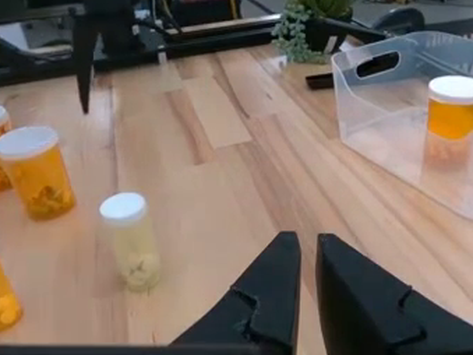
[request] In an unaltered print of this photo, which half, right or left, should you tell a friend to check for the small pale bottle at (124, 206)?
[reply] Left
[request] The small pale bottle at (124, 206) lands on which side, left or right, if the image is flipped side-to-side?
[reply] Right
